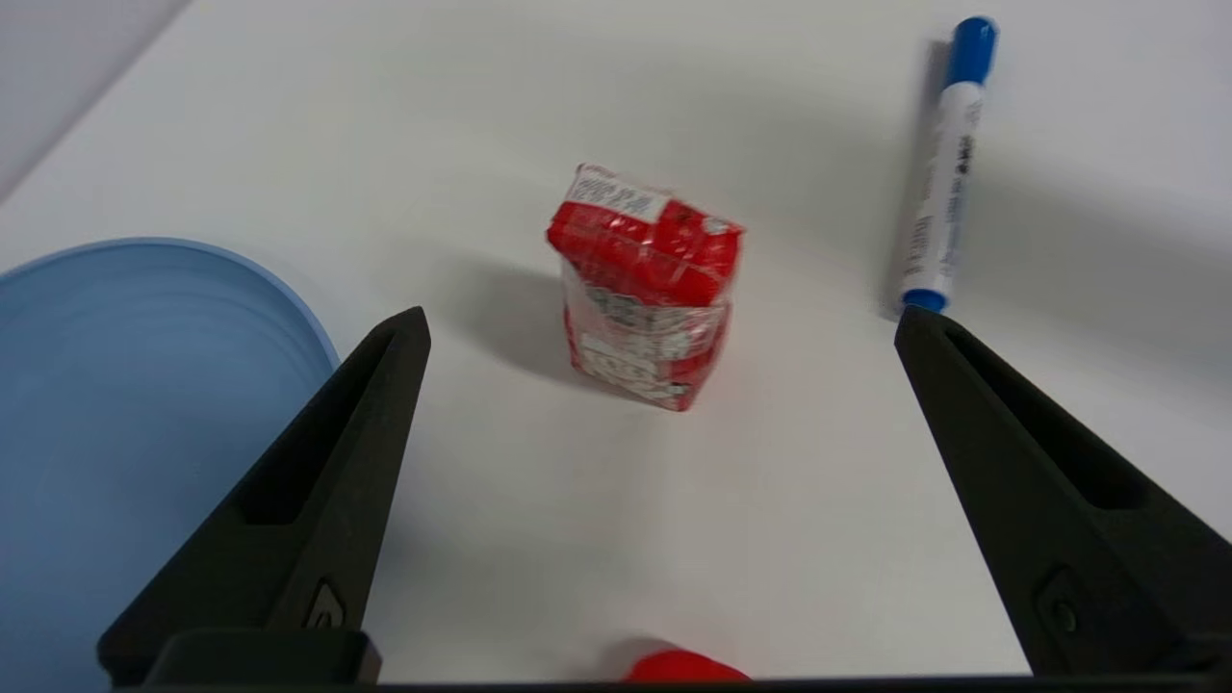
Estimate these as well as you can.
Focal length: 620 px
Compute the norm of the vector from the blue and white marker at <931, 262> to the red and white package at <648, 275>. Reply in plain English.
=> The blue and white marker at <931, 262> and the red and white package at <648, 275> sit about 4.9 inches from each other.
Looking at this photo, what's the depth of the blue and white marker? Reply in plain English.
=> From the lens, the blue and white marker is about 8.7 inches away.
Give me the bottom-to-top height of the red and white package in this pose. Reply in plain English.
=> In this pose, the height of the red and white package is 3.4 inches.
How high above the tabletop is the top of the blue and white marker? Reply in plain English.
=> Measured up from the tabletop, the highest point of the blue and white marker is at 0.8 inches.
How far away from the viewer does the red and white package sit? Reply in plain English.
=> The red and white package lies at roughly 6.0 inches from the camera.
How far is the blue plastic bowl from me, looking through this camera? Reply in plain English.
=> The range from the camera to the blue plastic bowl is 9.6 inches.
